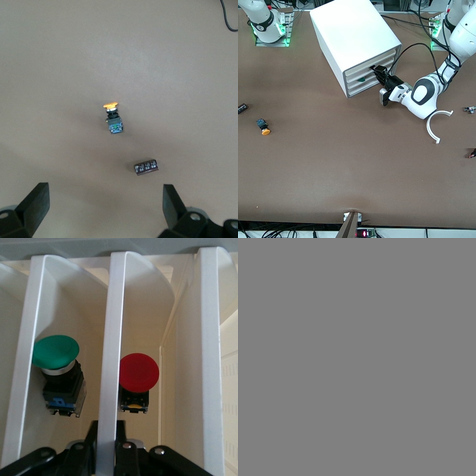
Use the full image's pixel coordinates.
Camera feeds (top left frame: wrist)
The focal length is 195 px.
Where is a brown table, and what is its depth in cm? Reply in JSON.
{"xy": [200, 72], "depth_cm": 51.6}
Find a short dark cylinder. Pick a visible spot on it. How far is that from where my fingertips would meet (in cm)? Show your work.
Where the fingertips would meet: pixel (107, 188), depth ~ 16.4 cm
Short dark cylinder: pixel (145, 167), depth ~ 53.4 cm
Forward = object depth - fingertip depth = 53.4 - 16.4 = 37.0 cm
Right of the fingertips ~ 8.0 cm
Down from the fingertips ~ 7.4 cm
Distance = sqrt(forward**2 + right**2 + down**2) = sqrt(37.0**2 + 8.0**2 + 7.4**2) = 38.6 cm
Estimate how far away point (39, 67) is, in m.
0.537
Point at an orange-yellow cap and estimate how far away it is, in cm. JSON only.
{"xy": [110, 105], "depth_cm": 50.9}
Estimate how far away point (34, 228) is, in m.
0.122
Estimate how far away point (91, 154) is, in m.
0.564
